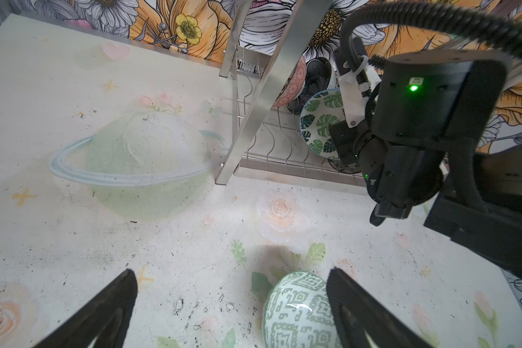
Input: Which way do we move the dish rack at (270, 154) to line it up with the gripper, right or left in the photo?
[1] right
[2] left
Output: [2]
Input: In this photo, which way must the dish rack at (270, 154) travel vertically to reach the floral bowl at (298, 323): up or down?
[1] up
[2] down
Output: [2]
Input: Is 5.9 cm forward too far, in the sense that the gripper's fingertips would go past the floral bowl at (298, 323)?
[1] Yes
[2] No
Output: [2]
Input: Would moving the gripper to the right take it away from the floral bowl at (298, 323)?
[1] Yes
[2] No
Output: [2]
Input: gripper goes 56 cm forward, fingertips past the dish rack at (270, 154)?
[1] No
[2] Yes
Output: [2]
